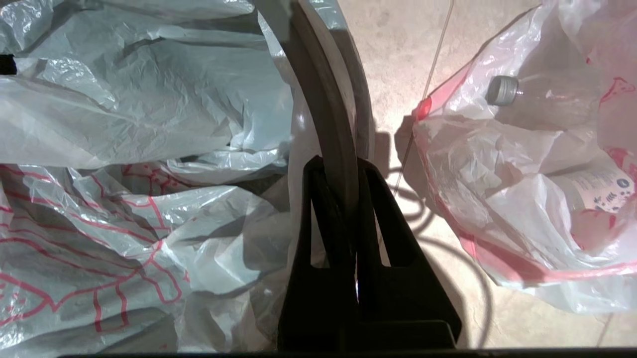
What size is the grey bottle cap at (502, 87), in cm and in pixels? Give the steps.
True size ≈ 2.9 cm
Opposite edges: (499, 105), (504, 76)
Size in pixels = √((504 − 499)² + (105 − 76)²) = 29 px
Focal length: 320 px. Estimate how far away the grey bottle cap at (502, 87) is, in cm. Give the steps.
Depth = focal length × true size ÷ size in pixels = 320 × 2.9 ÷ 29 = 32.0 cm
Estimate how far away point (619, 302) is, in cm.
22.1
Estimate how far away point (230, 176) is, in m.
0.291
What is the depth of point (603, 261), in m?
0.133
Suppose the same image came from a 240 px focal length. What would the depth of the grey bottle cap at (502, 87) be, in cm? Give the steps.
Depth = focal length × true size ÷ size in pixels = 240 × 2.9 ÷ 29 = 24.0 cm
